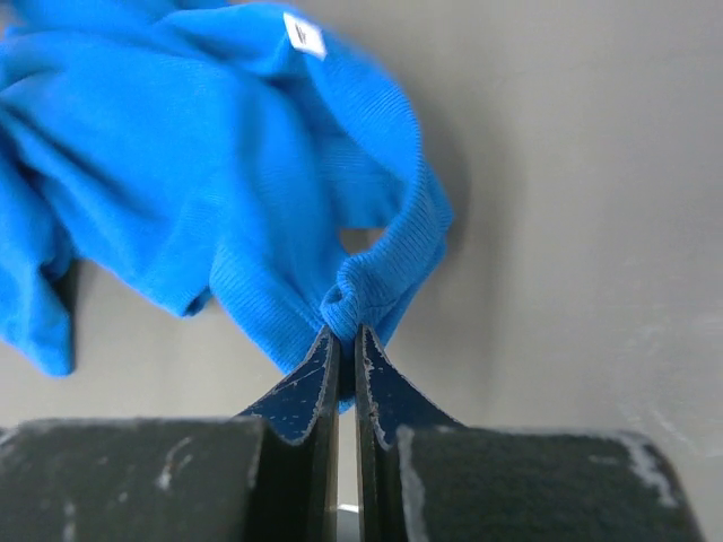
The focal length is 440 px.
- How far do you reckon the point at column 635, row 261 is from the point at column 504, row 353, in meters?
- Approximately 0.06 m.
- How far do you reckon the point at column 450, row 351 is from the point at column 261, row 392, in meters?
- Approximately 0.10 m.
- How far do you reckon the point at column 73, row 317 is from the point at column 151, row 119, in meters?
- Approximately 0.14 m.
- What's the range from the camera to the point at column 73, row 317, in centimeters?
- Approximately 27 cm.
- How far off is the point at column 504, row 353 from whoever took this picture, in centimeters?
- Approximately 17 cm.
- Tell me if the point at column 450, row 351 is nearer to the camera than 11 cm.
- No.
